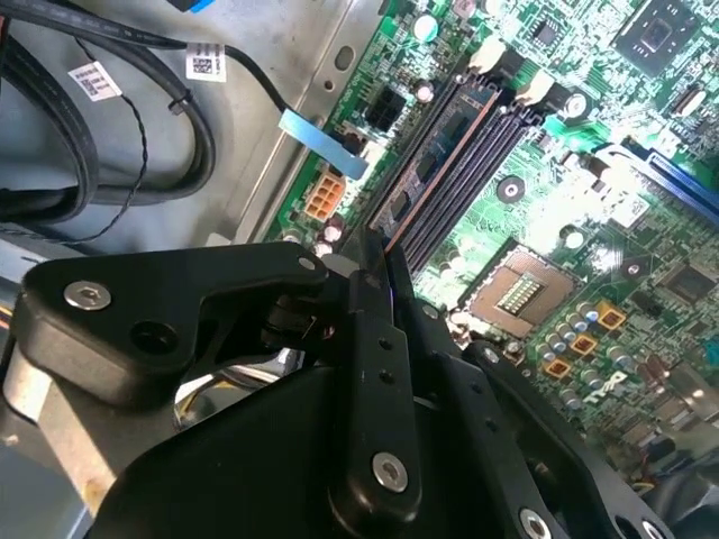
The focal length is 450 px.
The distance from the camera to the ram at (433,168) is 17.7 centimeters.
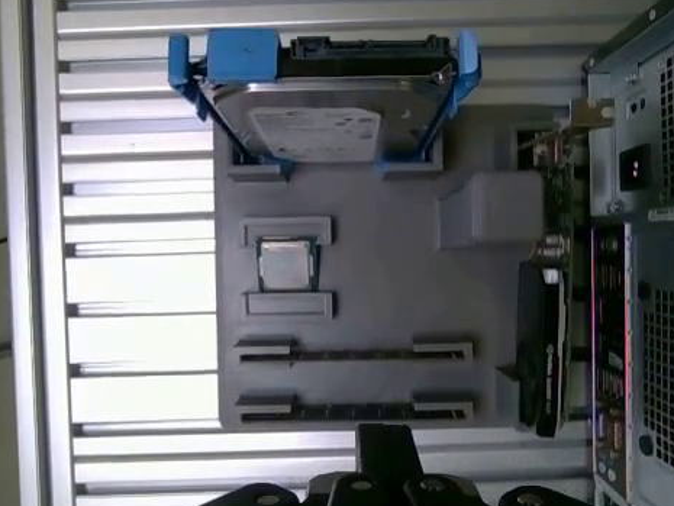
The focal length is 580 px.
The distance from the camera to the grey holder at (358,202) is 36.5 centimeters.
